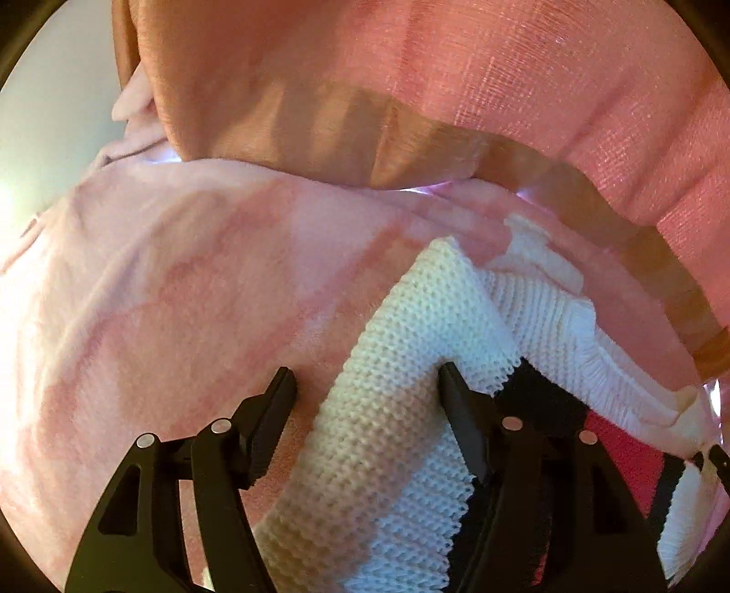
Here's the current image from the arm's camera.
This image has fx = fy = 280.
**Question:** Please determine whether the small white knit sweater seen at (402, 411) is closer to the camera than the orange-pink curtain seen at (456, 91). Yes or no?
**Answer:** yes

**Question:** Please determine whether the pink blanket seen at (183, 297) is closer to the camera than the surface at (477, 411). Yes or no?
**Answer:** no

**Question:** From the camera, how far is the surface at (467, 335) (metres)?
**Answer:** 0.116 m from the camera.

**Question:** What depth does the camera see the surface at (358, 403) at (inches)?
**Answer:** Approximately 3.7 in.

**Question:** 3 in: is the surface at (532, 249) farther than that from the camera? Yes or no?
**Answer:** yes

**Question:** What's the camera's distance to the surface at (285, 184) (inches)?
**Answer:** It's about 6.3 in away.

